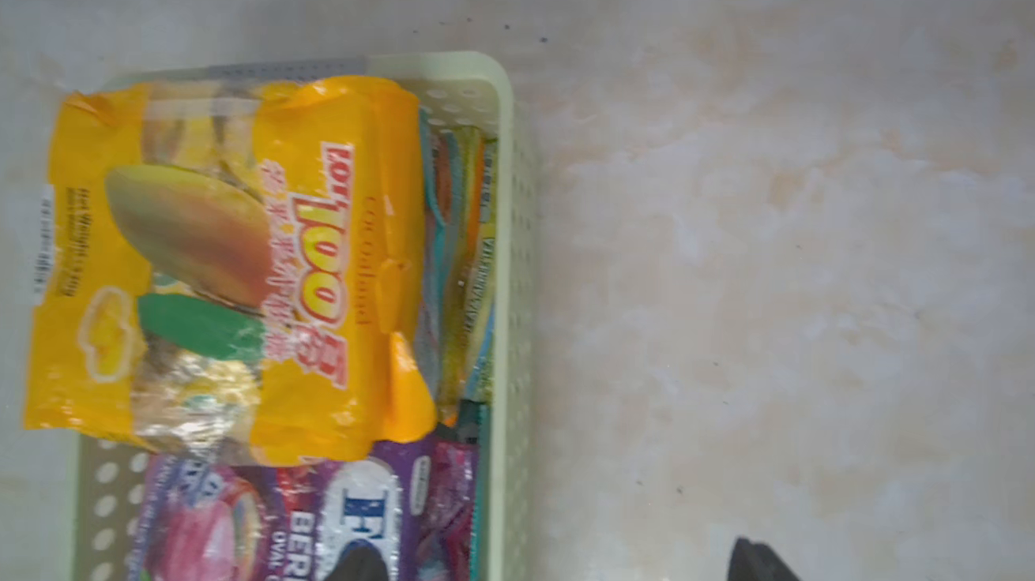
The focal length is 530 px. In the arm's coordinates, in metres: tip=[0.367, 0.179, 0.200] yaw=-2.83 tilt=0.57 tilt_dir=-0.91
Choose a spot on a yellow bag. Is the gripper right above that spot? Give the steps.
Yellow bag: pixel (231, 279)
Going straight down, the gripper lands at: (640, 384)
Error right in the picture ≈ -0.146 m
Error up in the picture ≈ 0.048 m
Picture right, in the arm's axes = (cos(yaw), sin(yaw)) = (cos(-2.83), sin(-2.83)) = (-0.952, -0.307)
Picture up, in the arm's axes = (-sin(yaw), cos(yaw)) = (0.307, -0.952)
Move = error right * picture right + error up * picture up = -0.146 * (-0.952, -0.307) + 0.048 * (0.307, -0.952) = (0.154, -0.001) m
New position = tip + move = (0.367, 0.179) + (0.154, -0.001) = (0.521, 0.178) m
Length of the move = sqrt(0.154^2 + (-0.001)^2) = 0.154 m
Lined up (within 0.02 m)? 0.154 >= 0.02, so no
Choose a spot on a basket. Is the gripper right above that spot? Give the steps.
Basket: pixel (463, 88)
Going straight down, the gripper lands at: (640, 384)
Error right in the picture ≈ -0.070 m
Error up in the picture ≈ 0.125 m
Picture right, in the arm's axes = (cos(yaw), sin(yaw)) = (cos(-2.83), sin(-2.83)) = (-0.952, -0.307)
Picture up, in the arm's axes = (-sin(yaw), cos(yaw)) = (0.307, -0.952)
Move = error right * picture right + error up * picture up = -0.070 * (-0.952, -0.307) + 0.125 * (0.307, -0.952) = (0.105, -0.098) m
New position = tip + move = (0.367, 0.179) + (0.105, -0.098) = (0.472, 0.081) m
Length of the move = sqrt(0.105^2 + (-0.098)^2) = 0.144 m
Lined up (within 0.02 m)? 0.144 >= 0.02, so no
